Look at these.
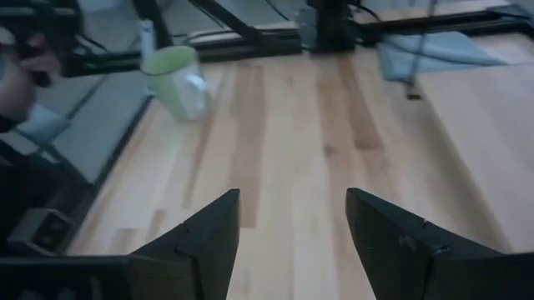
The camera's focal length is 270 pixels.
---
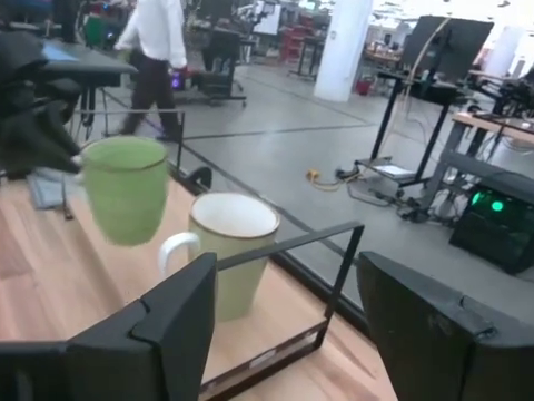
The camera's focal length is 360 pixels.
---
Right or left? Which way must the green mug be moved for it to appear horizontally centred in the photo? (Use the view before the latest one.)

right

